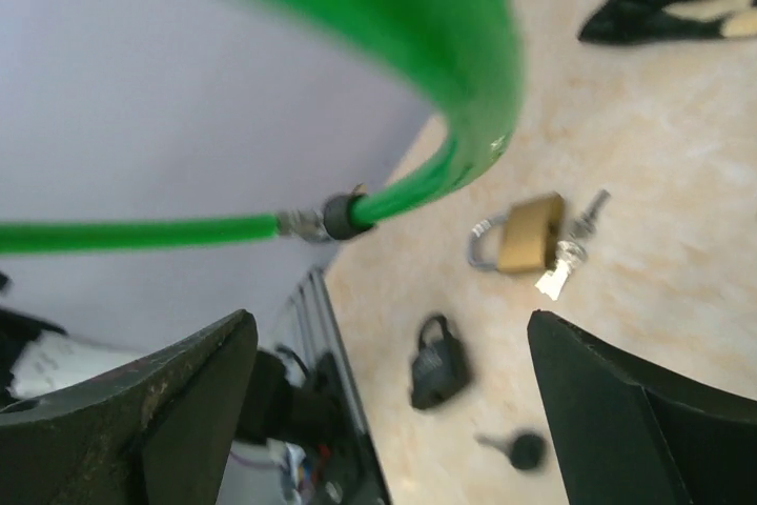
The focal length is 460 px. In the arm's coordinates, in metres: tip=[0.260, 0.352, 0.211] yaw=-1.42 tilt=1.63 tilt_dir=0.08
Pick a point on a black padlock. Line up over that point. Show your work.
Black padlock: pixel (441, 372)
Going straight down, the gripper lands at: (671, 463)
Gap right in the picture ≈ -0.139 m
Gap up in the picture ≈ 0.107 m
Picture right, in the arm's axes = (cos(yaw), sin(yaw)) = (cos(-1.42), sin(-1.42)) = (0.150, -0.989)
Picture up, in the arm's axes = (-sin(yaw), cos(yaw)) = (0.989, 0.150)
Move = gap right × picture right + gap up × picture up = -0.139 × (0.150, -0.989) + 0.107 × (0.989, 0.150) = (0.085, 0.154) m
Target = tip + move = (0.260, 0.352) + (0.085, 0.154) = (0.345, 0.506) m
Distance to move = √(0.085² + 0.154²) = 0.176 m
Lined up before moving (within 0.02 m)? 0.176 ≥ 0.02, so no
